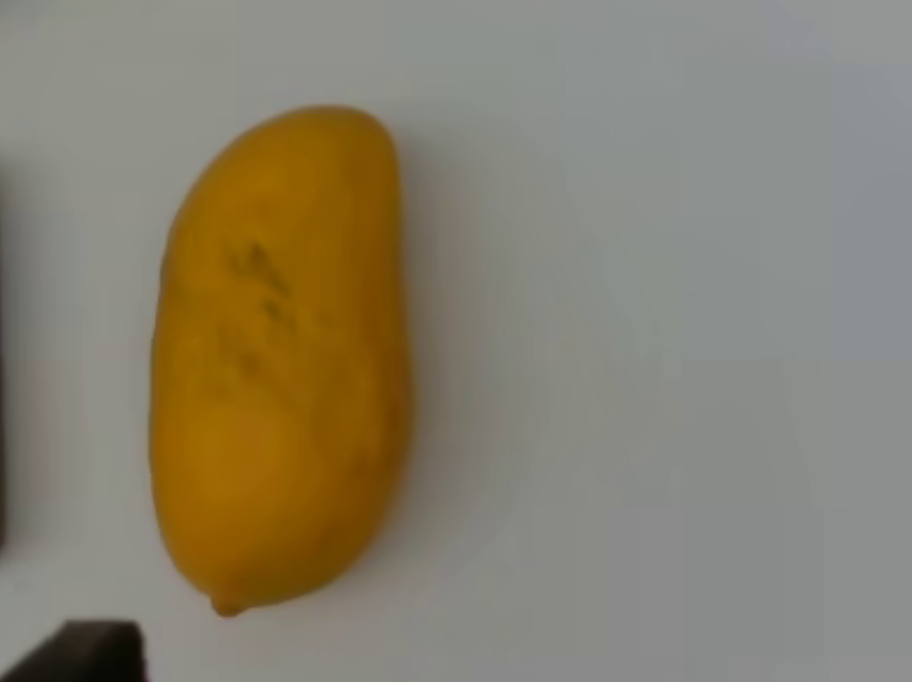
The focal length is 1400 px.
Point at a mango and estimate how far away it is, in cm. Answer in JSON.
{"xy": [284, 404], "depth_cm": 30.9}
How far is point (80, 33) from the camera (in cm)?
39.0
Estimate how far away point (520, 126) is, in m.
0.382
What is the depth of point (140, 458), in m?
0.358
